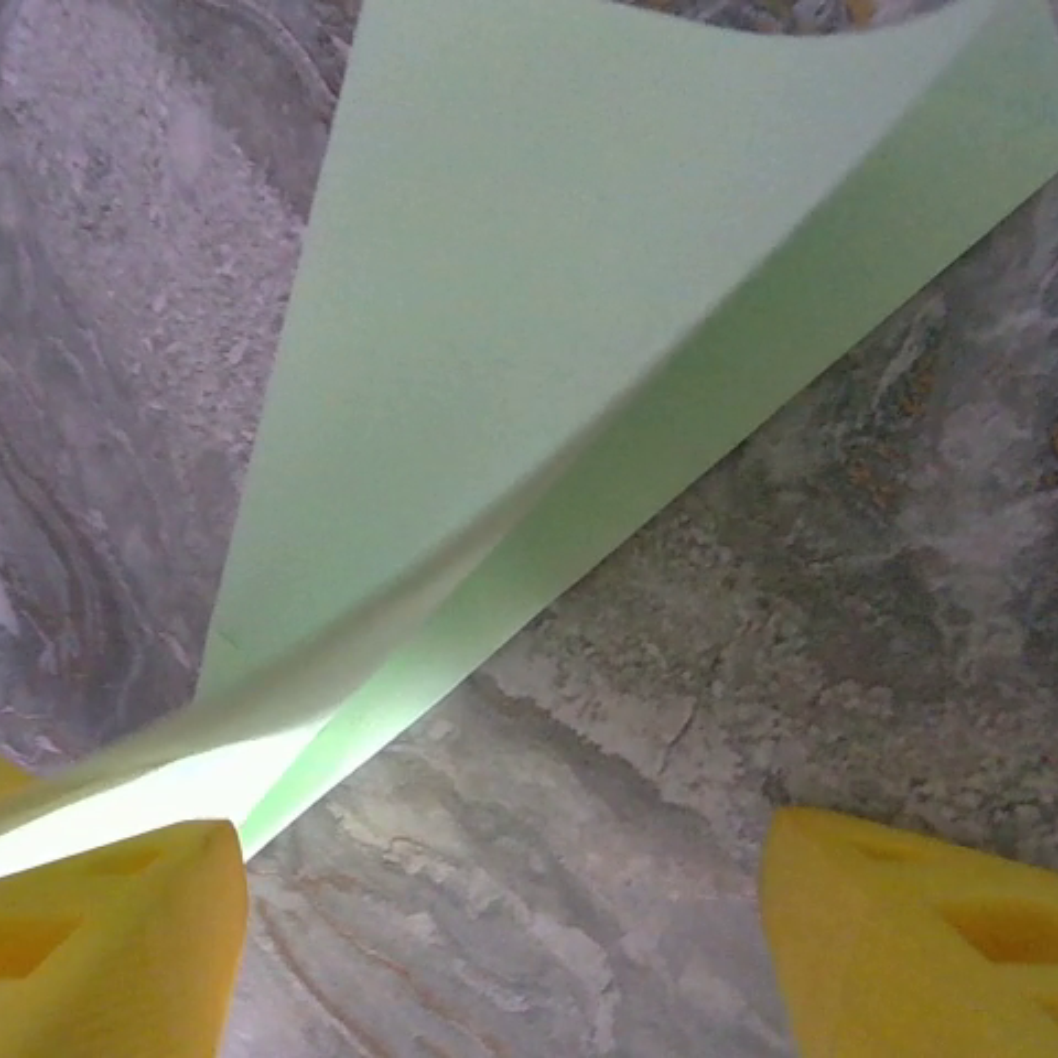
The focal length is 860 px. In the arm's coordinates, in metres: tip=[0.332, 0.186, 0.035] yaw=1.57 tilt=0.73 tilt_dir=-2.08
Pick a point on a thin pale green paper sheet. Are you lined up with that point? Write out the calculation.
Thin pale green paper sheet: pixel (554, 177)
Going straight down, the gripper lands at: (595, 798)
Gap right in the image: about -0.002 m
Gap up in the image: about 0.075 m
Image right, in the arm's axes = (cos(yaw), sin(yaw)) = (cos(1.57), sin(1.57)) = (0.001, 1.000)
Image up, in the arm's axes = (-sin(yaw), cos(yaw)) = (-1.000, 0.001)
Move = gap right * image right + gap up * image up = -0.002 * (0.001, 1.000) + 0.075 * (-1.000, 0.001) = (-0.075, -0.002) m
Goal = tip + move = (0.332, 0.186) + (-0.075, -0.002) = (0.257, 0.184) m
Length of the move = sqrt((-0.075)^2 + (-0.002)^2) = 0.075 m
Lined up (within 0.02 m)? 0.075 >= 0.02, so no
